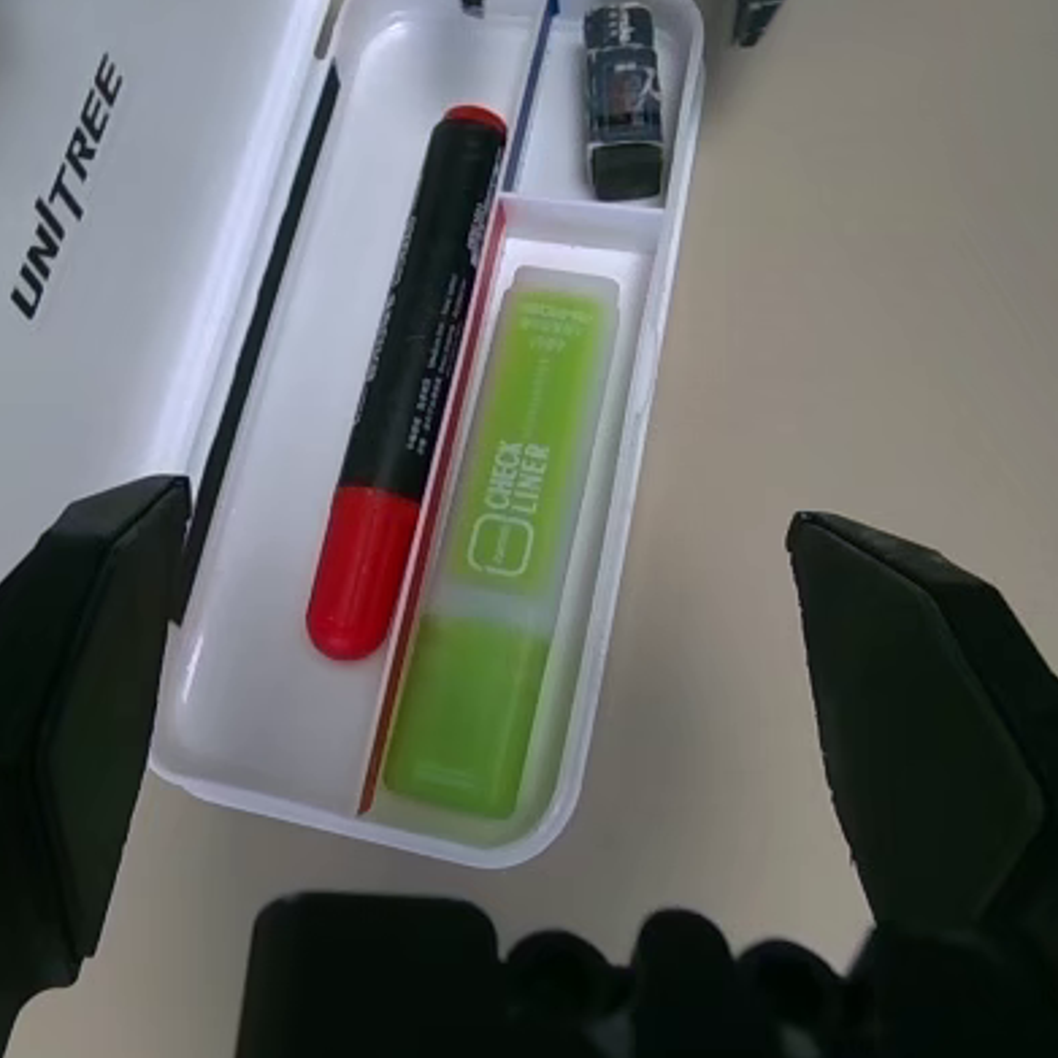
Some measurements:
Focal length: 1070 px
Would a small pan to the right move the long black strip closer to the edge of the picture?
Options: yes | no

yes

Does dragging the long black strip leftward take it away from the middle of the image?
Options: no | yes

yes

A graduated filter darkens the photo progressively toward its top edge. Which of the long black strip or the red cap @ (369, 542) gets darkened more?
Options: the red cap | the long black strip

the long black strip

